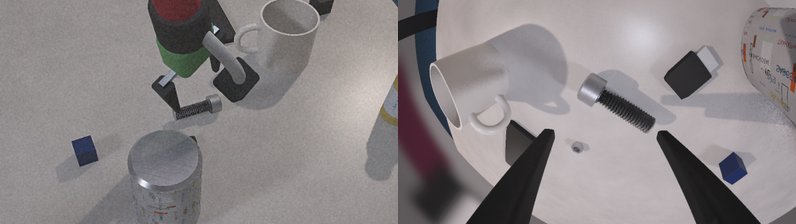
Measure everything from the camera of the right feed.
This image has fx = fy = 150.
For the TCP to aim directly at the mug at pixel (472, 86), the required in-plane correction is thirteen centimetres left and three centimetres up.
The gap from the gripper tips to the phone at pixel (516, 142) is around eighteen centimetres.
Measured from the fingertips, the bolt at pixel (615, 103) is three centimetres away.
